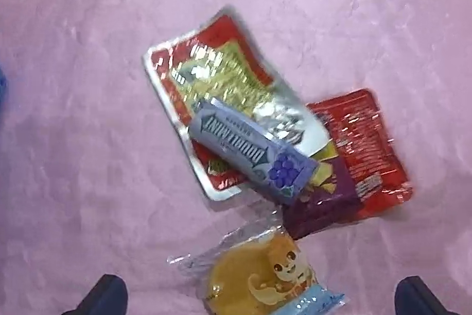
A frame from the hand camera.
1. The purple packet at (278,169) doesn't move. Which way, right or left, does the red pouch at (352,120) need to travel in the image to reach it?
A) left
B) right
A
2. Looking at the picture, is the red pouch down or up from the purple packet? Just say which.
A) up
B) down
A
3. Is the purple packet narrow enough for the jaws at an opening of 4.5 cm?
A) No
B) Yes
B
